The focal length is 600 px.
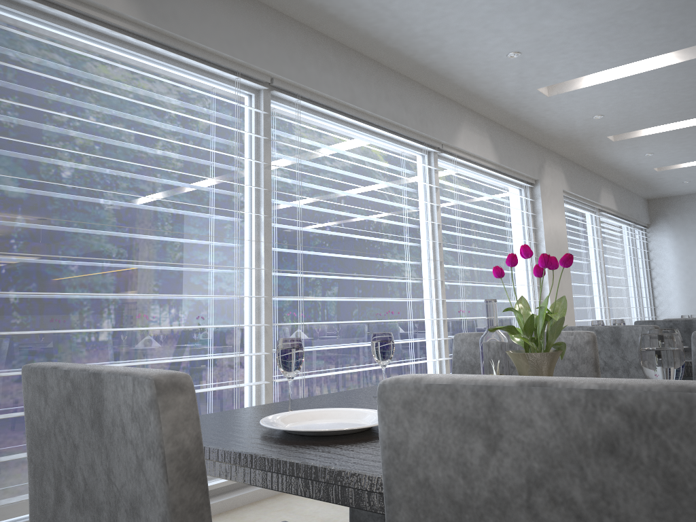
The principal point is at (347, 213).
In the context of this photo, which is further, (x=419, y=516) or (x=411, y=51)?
(x=411, y=51)

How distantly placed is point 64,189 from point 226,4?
1.25 meters

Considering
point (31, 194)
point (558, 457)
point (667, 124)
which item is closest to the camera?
point (558, 457)

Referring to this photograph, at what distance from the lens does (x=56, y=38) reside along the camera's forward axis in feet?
8.18

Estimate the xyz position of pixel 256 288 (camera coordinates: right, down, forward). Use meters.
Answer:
(-0.47, 0.39, 3.10)

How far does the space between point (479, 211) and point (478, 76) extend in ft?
4.40

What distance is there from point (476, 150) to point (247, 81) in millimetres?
2418

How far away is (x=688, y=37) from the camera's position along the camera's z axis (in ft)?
12.5

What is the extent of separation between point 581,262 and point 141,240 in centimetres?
573

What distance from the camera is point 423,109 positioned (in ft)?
14.4

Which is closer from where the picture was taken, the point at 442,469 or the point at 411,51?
the point at 442,469

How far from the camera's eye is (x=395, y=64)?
13.3ft

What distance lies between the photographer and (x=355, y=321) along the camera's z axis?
11.8 feet

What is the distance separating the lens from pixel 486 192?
538 centimetres

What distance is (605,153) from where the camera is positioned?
652 centimetres

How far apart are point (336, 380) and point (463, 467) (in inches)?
126

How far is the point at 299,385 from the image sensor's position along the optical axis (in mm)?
3291

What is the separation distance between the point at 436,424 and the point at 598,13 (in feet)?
11.7

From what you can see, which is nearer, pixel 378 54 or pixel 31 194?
pixel 31 194

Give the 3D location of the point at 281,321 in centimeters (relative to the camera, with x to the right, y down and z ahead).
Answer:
(-36, 59, 325)

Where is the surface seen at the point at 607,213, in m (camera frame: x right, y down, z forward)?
(3.39, -0.01, 7.85)

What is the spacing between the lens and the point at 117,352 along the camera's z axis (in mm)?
2511

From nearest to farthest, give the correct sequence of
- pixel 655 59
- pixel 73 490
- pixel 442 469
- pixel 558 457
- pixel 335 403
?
pixel 558 457 → pixel 442 469 → pixel 73 490 → pixel 335 403 → pixel 655 59
